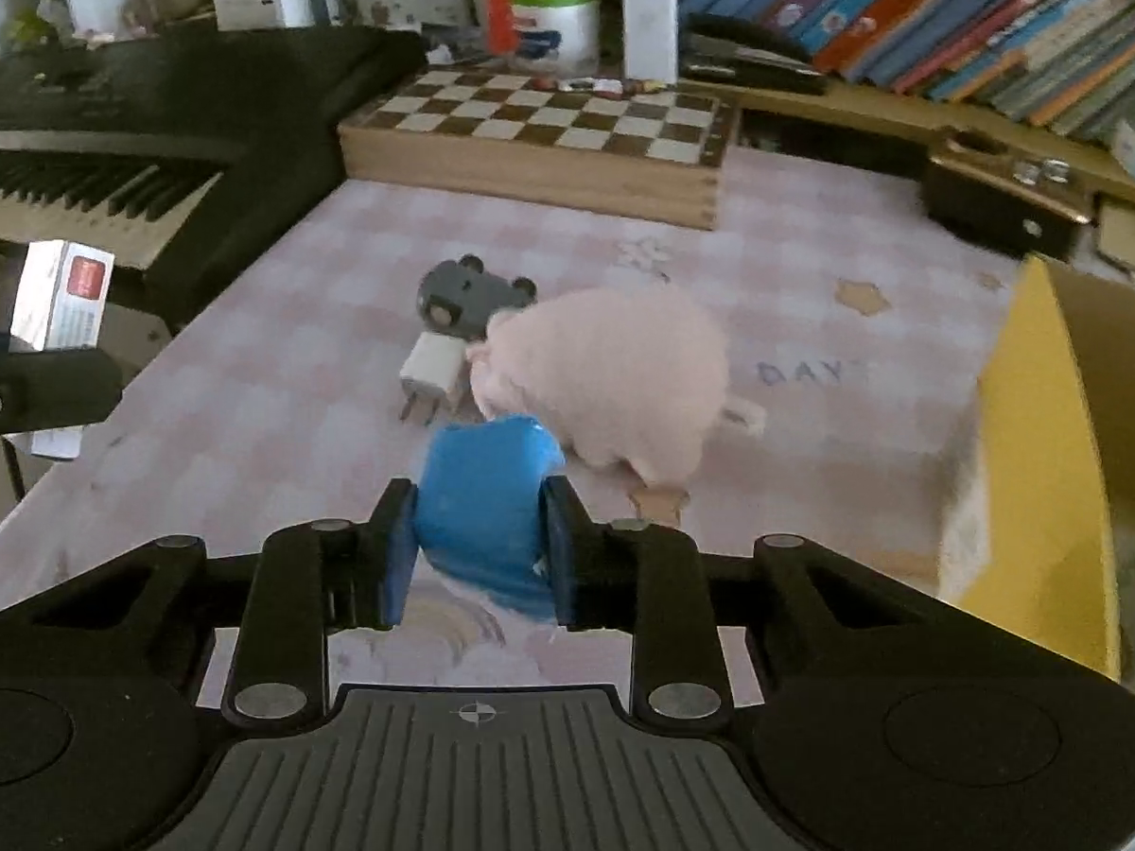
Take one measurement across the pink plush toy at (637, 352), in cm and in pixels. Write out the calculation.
Physical size ≈ 8.2 cm
Opposite edges: (576, 454), (677, 287)
Size in the image = √((677 - 576)² + (454 - 287)²) = 195 px
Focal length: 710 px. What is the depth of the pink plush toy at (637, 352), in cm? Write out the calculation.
Depth = focal length × physical size / size in the image = 710 × 8.2 / 195 = 29.9 cm
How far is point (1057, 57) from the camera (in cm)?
43.7
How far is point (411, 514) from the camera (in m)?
0.12
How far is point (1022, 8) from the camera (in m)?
0.43
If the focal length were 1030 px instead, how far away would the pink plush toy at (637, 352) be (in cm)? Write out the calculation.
Depth = focal length × physical size / size in the image = 1030 × 8.2 / 195 = 43.3 cm
